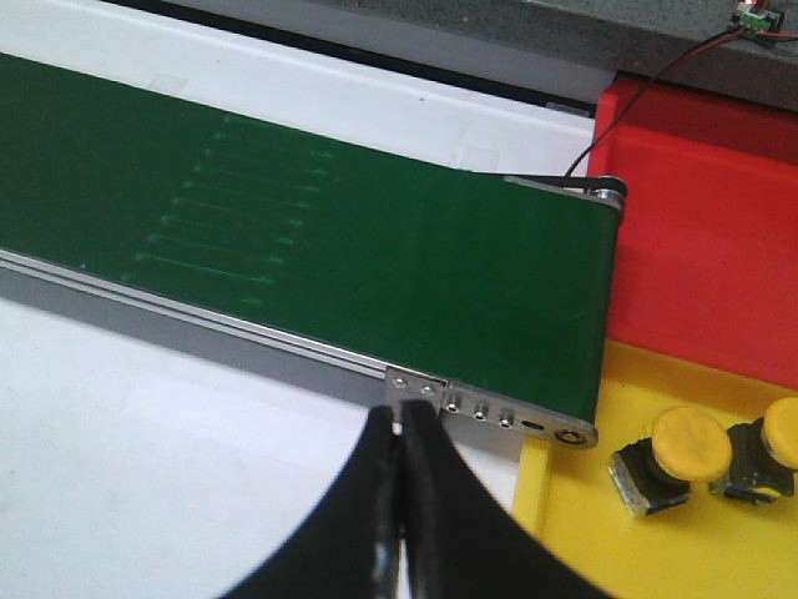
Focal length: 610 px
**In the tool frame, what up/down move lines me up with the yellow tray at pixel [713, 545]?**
Move 190 millimeters down.

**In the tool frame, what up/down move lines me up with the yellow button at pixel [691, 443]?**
The gripper should go 110 millimeters down.

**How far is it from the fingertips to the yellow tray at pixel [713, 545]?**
I'd put it at 315 millimeters.

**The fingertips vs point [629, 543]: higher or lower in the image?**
The fingertips are higher in the image.

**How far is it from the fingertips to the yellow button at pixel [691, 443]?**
I'd put it at 242 millimeters.

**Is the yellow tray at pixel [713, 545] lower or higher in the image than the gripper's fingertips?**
The yellow tray at pixel [713, 545] is lower in the image.

